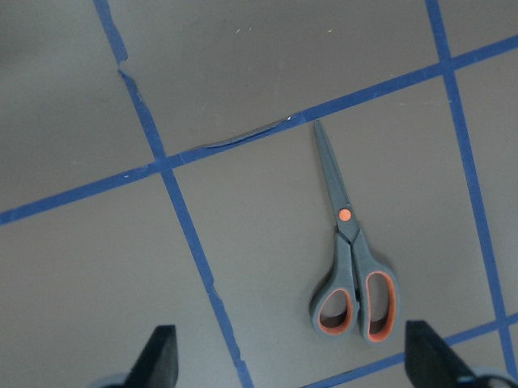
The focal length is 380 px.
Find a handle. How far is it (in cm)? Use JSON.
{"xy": [341, 282], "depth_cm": 32.1}
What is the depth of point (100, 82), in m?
0.289
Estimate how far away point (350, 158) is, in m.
0.312
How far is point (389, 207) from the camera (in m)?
0.322
